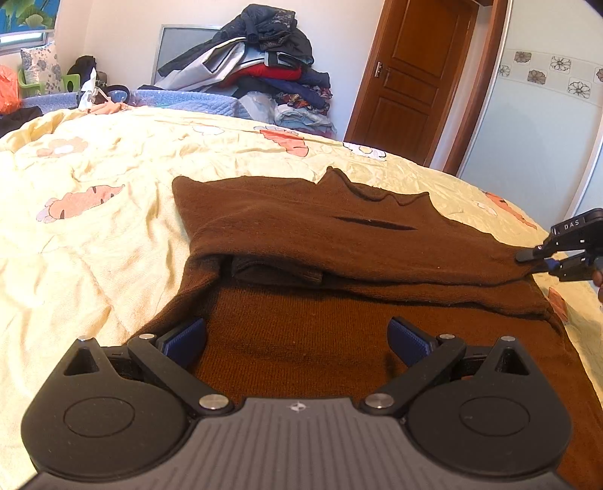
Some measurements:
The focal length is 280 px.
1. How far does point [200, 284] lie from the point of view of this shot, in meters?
0.161m
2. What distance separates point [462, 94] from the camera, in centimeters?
205.3cm
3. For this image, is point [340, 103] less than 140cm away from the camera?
Nope
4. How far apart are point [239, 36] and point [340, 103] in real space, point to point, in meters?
1.100m
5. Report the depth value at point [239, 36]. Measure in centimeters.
147.0cm
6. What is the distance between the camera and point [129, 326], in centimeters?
13.7cm
